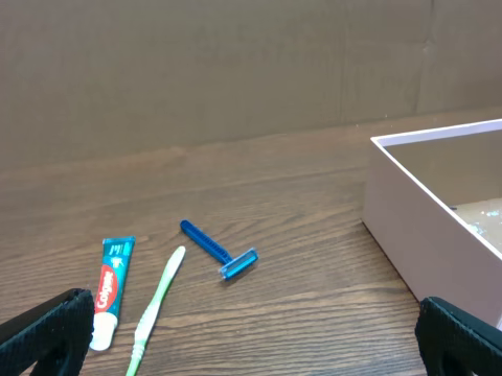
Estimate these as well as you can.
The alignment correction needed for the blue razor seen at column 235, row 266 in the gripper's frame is 1.7 cm left and 13.8 cm down.
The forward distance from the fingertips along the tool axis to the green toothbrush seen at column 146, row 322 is 13.8 cm.
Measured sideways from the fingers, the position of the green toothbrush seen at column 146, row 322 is 9.1 cm left.
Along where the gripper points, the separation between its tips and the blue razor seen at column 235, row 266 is 18.9 cm.
